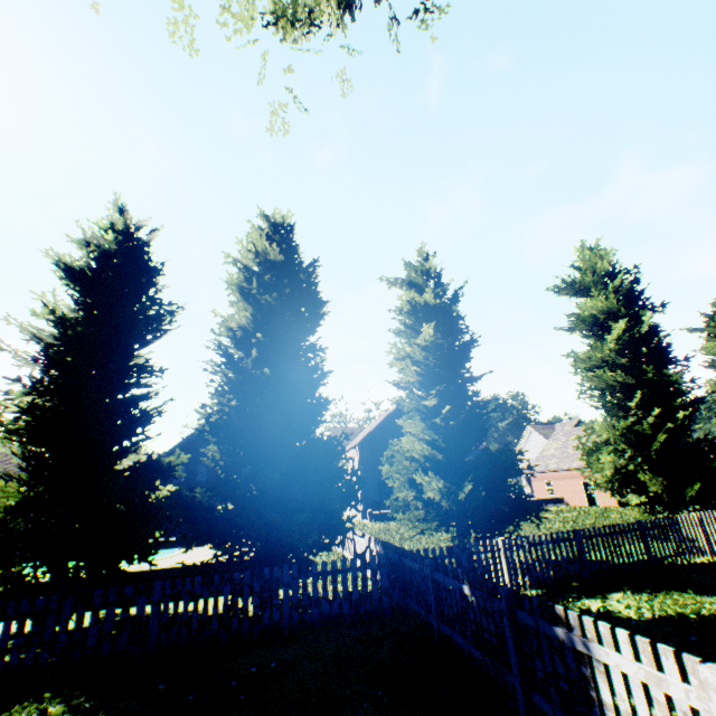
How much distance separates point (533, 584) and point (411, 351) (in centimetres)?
828

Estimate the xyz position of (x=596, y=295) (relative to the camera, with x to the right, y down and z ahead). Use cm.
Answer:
(1149, -299, 1722)

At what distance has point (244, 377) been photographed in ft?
33.9

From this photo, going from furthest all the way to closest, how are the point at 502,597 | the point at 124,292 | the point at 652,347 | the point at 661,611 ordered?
1. the point at 652,347
2. the point at 124,292
3. the point at 661,611
4. the point at 502,597

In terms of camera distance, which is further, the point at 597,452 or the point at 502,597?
the point at 597,452

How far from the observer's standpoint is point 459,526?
12414 mm

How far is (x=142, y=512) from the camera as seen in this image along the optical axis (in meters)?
9.16

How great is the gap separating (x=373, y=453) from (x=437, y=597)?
29.5 meters

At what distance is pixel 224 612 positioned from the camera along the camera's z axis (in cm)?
719

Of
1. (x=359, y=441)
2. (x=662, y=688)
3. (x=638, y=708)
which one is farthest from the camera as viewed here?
(x=359, y=441)

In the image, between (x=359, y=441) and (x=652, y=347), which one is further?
(x=359, y=441)

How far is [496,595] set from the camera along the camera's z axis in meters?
4.92

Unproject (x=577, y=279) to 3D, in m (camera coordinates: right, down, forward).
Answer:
(10.99, -3.94, 17.89)

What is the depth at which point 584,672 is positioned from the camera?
3.50 m

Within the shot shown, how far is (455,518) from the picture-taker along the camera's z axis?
12.5m

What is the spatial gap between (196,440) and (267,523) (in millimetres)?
30766

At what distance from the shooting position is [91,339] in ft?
33.2

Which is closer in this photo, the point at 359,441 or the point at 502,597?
the point at 502,597

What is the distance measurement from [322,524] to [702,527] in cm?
1208

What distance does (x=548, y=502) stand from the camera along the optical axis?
116 ft

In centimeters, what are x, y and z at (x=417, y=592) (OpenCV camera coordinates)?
(128, 500, 763)

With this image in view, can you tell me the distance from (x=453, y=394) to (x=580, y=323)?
963cm

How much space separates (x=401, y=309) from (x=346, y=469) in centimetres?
693
